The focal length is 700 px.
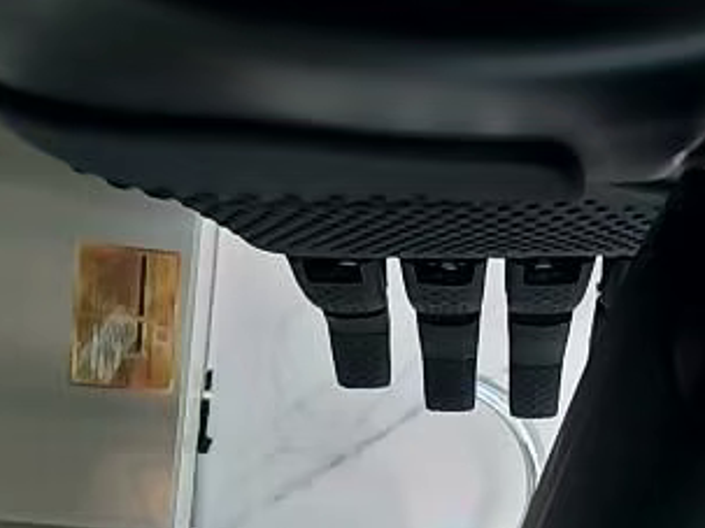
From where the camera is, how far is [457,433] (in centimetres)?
65.9

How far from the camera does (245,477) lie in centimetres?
65.0

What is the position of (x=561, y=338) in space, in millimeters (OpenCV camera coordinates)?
(50, 17, 167)

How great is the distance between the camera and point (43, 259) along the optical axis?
589 millimetres

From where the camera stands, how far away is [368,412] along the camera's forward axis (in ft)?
2.18

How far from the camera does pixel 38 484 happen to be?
21.77 inches

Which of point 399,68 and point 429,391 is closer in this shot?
point 399,68

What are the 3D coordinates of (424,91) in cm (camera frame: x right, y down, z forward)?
(0.6, -1.3, 5.7)

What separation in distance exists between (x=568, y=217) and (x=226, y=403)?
0.61m

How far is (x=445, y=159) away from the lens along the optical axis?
6.5cm

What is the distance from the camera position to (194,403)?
0.62 metres

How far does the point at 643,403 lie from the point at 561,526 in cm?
1.5

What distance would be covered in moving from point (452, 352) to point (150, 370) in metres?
0.44

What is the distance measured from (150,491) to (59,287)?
165 millimetres

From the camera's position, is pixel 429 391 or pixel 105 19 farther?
pixel 429 391

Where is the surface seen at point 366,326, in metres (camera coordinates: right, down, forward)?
(0.003, 0.015, 0.176)

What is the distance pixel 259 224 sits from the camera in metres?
0.10

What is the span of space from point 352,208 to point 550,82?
4.1 cm

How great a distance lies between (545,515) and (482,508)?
0.62 meters

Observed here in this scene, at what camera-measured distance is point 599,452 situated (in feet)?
0.19
